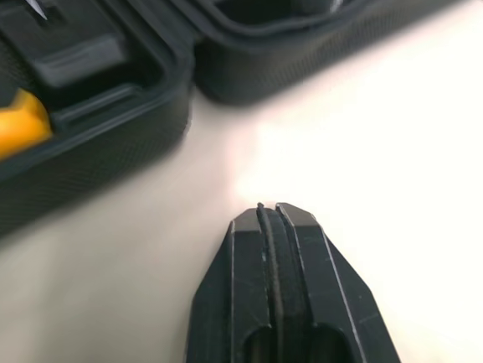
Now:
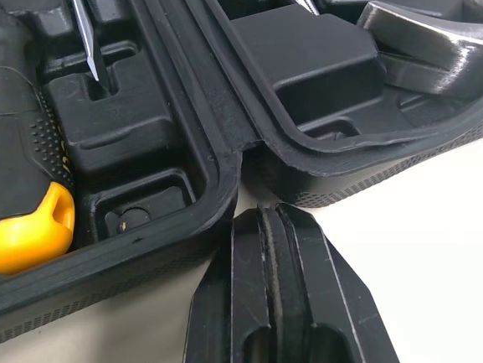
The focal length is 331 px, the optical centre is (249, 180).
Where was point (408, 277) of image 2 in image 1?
[323, 173]
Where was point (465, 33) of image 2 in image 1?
out of view
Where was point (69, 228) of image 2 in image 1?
moved
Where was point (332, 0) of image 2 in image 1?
out of view
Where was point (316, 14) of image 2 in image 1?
out of view
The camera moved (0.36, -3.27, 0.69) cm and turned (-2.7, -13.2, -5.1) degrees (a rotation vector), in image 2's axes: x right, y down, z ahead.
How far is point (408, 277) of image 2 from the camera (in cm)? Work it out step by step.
Match in image 1: (323, 173)
Lens distortion: small
With the camera's turn undone = (323, 173) rotated by (2.7, 13.2, 5.1) degrees = (410, 167)
Disparity in y = 167 - 277 = -110 px
Pixels from centre = 167 - 180 = -13 px
Depth = (focal length · move down - pixels from centre · move ahead) / disparity = (331 · (-3.27) - (-13) · 0.69) / (-110) = (-1082.37 - (-8.97)) / (-110) = -1073.4 / (-110) = 9.8 cm
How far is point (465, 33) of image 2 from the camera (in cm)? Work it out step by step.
Match in image 1: out of view, so can't triangulate
Depth ≈ 10.3 cm
